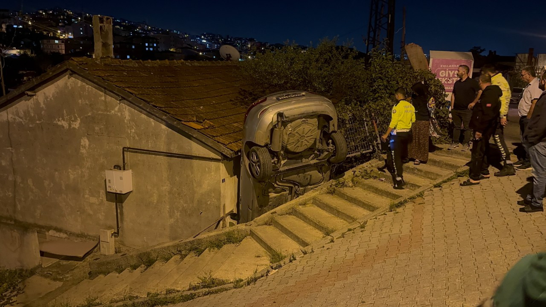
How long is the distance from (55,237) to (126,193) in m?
2.99

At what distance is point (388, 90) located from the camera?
10.9 m

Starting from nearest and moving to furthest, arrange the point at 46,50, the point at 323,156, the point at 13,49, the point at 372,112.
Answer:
the point at 323,156 < the point at 372,112 < the point at 13,49 < the point at 46,50

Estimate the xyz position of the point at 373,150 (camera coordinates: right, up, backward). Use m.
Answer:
(2.65, 0.08, -10.32)

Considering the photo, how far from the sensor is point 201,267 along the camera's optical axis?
7.32 metres

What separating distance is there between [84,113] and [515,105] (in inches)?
685

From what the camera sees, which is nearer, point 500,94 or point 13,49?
point 500,94

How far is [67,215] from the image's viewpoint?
10969 mm

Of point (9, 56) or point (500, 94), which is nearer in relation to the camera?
point (500, 94)

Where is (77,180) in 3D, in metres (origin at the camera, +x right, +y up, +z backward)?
(-5.28, -0.72, -10.64)

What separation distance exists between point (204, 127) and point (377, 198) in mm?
4238

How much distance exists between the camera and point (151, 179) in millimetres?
9945

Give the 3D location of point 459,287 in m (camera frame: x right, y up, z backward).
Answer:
(2.15, -1.54, -4.53)

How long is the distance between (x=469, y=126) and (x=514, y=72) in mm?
21131

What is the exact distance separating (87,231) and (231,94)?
584 centimetres

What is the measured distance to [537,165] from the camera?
5.93 meters

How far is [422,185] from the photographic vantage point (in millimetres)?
8164

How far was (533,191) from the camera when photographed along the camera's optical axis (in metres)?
6.01

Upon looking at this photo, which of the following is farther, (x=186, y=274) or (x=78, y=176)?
(x=78, y=176)

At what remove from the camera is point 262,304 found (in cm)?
553

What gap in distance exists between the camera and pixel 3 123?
11.0m

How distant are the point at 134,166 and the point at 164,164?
3.02 feet

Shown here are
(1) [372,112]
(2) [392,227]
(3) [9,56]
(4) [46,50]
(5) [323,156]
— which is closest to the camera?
(2) [392,227]
